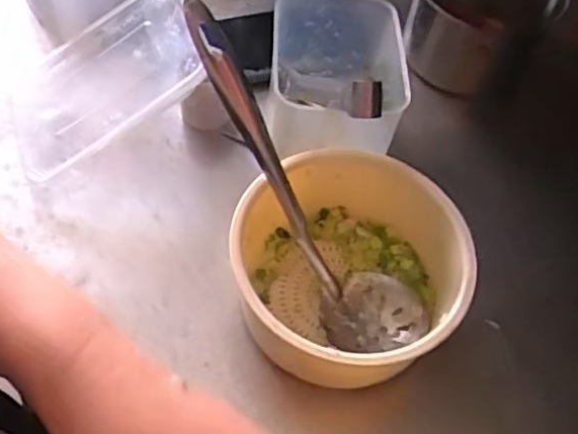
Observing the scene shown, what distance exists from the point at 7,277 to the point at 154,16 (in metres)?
0.301

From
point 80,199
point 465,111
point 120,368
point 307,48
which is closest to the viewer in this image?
point 120,368

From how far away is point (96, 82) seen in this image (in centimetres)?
49.3

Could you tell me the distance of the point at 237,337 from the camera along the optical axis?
1.423 ft

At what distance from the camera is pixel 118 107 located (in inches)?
18.43

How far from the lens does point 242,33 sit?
589mm

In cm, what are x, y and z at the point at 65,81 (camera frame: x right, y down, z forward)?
(-17.6, -10.6, 50.8)

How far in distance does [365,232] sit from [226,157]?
0.127 metres

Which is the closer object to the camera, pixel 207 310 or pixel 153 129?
pixel 207 310

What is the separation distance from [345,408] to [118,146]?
0.869ft

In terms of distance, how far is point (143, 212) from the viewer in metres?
0.482

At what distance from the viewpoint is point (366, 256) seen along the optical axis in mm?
472

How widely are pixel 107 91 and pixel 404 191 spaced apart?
22.6 centimetres

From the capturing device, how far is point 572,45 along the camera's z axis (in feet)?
1.984

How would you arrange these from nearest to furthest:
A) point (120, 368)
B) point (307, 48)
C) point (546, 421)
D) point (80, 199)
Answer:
point (120, 368) < point (546, 421) < point (80, 199) < point (307, 48)

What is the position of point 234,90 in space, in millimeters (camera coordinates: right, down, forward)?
(-33, -77, 403)

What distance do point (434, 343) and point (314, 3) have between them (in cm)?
27.1

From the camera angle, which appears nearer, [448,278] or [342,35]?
[448,278]

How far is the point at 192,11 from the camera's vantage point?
0.392 meters

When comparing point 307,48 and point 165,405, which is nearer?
point 165,405

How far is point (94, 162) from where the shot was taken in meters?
0.511

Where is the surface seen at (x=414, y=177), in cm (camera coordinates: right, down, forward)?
(8.2, -2.6, 44.3)

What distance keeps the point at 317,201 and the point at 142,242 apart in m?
0.127
